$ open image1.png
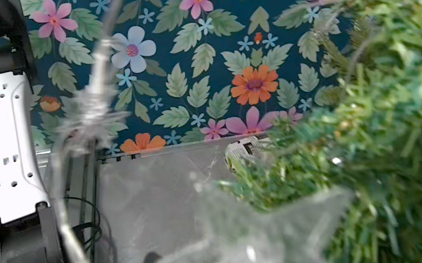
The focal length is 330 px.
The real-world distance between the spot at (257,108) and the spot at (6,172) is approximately 528 millimetres.
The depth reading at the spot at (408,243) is 156 millimetres.
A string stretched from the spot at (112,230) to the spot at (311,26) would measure 512 millimetres.
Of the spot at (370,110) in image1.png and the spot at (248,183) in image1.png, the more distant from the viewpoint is the spot at (248,183) in image1.png.
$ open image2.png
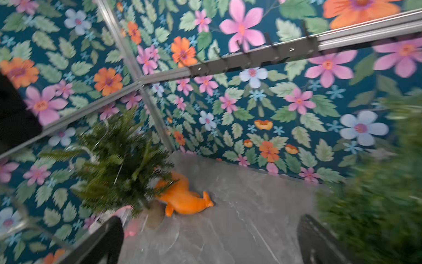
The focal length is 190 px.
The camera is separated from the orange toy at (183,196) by 640 millimetres.
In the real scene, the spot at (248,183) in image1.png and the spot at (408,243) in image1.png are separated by 65 millimetres, point to point.
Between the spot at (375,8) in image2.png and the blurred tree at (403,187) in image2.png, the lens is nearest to the blurred tree at (403,187) in image2.png.
